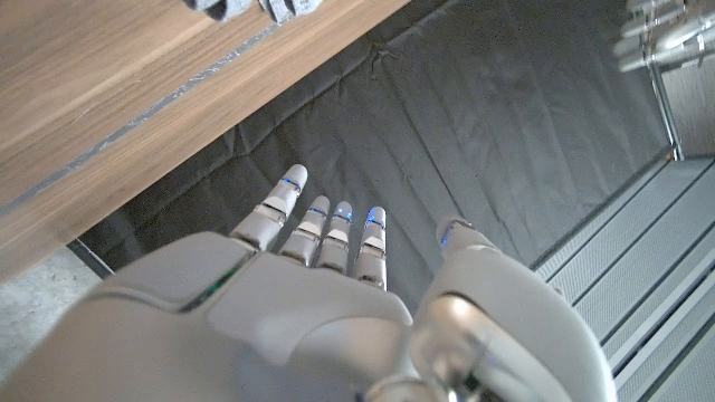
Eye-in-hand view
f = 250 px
Operator: How far apart, point to point, are the surface at <258, 48> and the table @ <123, 91>?
Robot: Approximately 169 millimetres
Operator: Can you tell how far the surface at <258, 48> is from the camera?
Robot: Approximately 347 millimetres
Operator: I want to know how far the table @ <123, 91> is from the camera.
Robot: Approximately 252 millimetres
Operator: What's the depth to the surface at <187, 75>?
Robot: Approximately 296 millimetres
Operator: How much more distant from the viewpoint is the surface at <144, 171> than the surface at <205, 29>?
Robot: Approximately 205 millimetres
Operator: Camera-to-surface at <191, 69> range?
Robot: Approximately 292 millimetres
Operator: Does the surface at <286, 160> or the surface at <632, 375> sit farther from the camera?
Robot: The surface at <632, 375>
Operator: How far is the surface at <191, 69> located from the surface at <632, 375>?
Robot: Approximately 1332 millimetres
